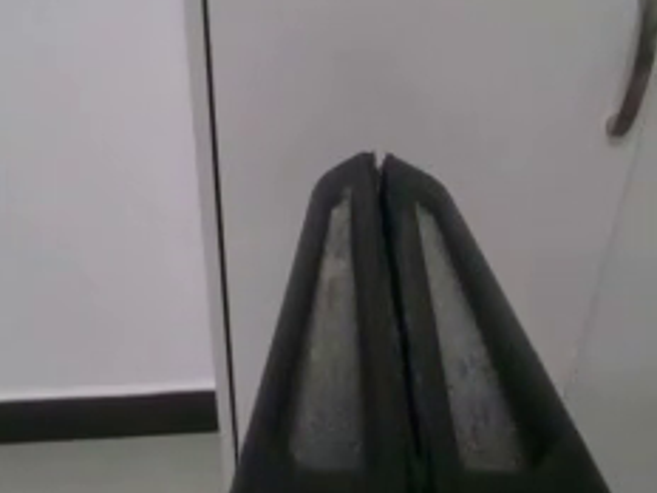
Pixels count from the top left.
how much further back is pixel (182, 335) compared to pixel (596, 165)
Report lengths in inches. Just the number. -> 17.8
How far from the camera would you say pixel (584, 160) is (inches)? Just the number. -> 21.4
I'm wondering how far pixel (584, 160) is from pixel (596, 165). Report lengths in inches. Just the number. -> 0.4
